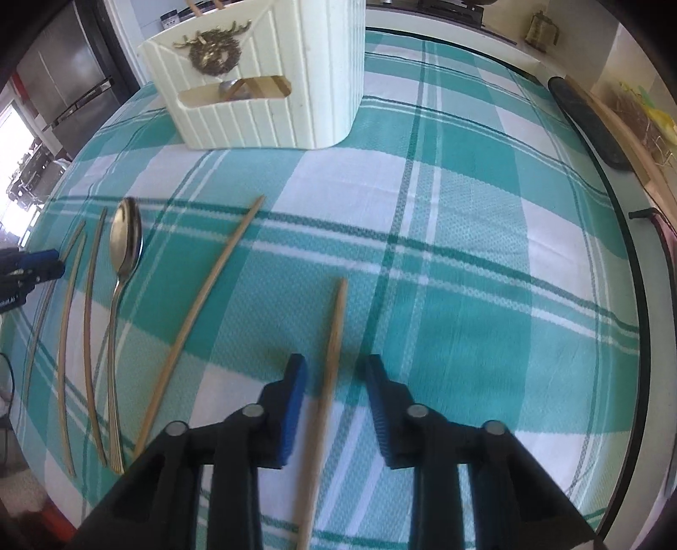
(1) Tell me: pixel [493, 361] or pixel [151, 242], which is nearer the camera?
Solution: pixel [493, 361]
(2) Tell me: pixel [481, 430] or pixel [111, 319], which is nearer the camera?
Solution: pixel [481, 430]
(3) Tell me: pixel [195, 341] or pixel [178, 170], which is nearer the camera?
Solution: pixel [195, 341]
